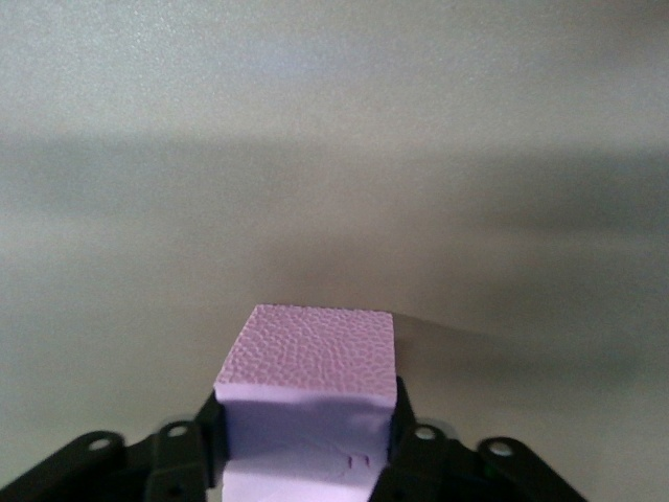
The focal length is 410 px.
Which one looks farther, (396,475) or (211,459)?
(211,459)

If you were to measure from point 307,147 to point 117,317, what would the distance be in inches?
4.72

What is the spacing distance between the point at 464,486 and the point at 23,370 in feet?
0.709

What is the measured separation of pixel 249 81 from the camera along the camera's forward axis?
149 millimetres

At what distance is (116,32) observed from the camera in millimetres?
147

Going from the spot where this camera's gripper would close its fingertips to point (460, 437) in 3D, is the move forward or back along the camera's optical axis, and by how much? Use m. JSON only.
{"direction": "forward", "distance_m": 0.031}

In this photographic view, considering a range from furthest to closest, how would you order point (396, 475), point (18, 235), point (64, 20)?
point (18, 235)
point (64, 20)
point (396, 475)

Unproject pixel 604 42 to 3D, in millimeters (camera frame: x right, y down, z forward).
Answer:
(90, -72, 135)

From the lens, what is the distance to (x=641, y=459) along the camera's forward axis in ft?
0.626

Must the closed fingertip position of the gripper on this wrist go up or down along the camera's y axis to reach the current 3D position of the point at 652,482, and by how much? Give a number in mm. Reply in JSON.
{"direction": "down", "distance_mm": 47}

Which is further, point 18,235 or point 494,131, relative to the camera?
point 18,235

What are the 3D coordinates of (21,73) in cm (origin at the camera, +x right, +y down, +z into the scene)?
(-12.1, -7.0, 15.4)

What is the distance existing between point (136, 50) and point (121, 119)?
0.026 meters

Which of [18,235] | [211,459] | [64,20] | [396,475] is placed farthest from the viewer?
[18,235]

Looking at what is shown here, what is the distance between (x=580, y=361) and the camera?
0.176 m

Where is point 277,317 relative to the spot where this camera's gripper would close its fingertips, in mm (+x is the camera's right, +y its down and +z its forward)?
(-15, -37, 3)

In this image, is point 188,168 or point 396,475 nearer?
point 396,475

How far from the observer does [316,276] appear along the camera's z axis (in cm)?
17.3

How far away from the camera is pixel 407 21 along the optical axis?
0.138 metres

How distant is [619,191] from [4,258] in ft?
0.854

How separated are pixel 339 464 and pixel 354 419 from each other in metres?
0.019

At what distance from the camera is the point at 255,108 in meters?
0.152

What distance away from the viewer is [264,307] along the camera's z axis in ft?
0.571

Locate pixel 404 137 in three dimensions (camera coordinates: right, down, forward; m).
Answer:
(0.025, -0.044, 0.151)

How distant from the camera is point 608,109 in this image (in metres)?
0.142

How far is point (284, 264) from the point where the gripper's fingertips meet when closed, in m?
0.060

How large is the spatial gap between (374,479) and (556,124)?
5.48 inches
